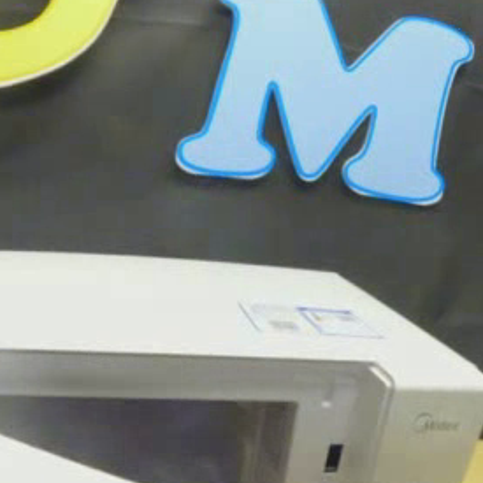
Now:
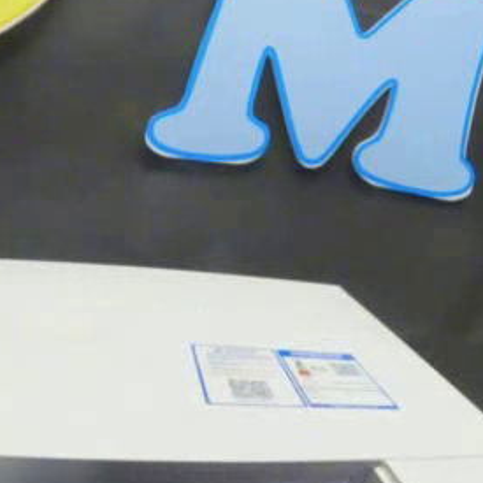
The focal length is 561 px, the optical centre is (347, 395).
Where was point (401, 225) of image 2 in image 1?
[385, 226]
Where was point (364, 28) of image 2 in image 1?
[349, 63]
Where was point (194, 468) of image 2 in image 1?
[254, 363]
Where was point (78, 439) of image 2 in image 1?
[178, 347]
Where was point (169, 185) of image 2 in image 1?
[195, 196]
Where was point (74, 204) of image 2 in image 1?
[119, 211]
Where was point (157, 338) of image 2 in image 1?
[211, 299]
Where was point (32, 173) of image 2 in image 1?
[83, 184]
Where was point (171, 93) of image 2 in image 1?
[194, 121]
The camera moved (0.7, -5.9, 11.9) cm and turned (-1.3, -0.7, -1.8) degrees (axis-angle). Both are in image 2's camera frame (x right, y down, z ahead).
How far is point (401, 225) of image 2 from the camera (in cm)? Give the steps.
Same point in image 1: (385, 226)
Lens distortion: too large to triangulate
Depth by eye ≈ 57.8 cm
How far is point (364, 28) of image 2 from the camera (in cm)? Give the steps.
Same point in image 1: (349, 63)
Lens distortion: too large to triangulate
Depth by eye ≈ 45.8 cm
